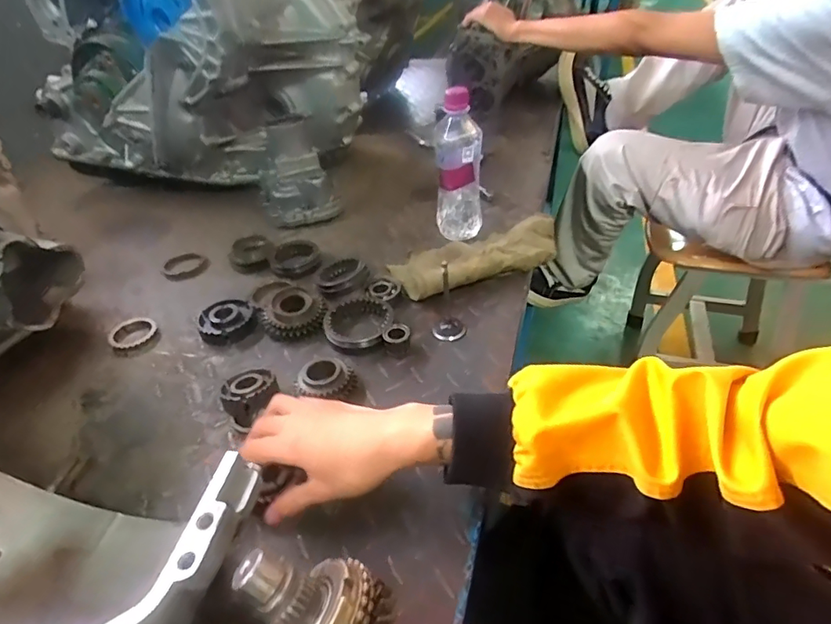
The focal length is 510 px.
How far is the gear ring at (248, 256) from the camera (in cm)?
71.6
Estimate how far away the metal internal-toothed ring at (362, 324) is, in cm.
58.5
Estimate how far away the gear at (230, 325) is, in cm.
61.8
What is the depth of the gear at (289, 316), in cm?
60.4
